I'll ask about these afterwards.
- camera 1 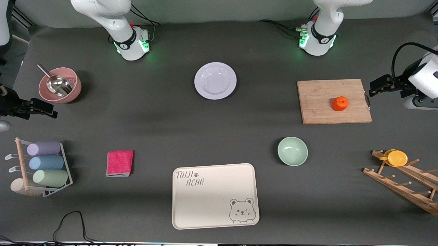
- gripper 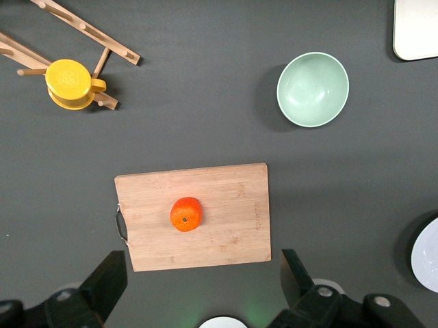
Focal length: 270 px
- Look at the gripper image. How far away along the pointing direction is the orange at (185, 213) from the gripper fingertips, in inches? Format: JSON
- {"result_in": 14.5}
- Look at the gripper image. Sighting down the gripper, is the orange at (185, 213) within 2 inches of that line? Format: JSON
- {"result": false}
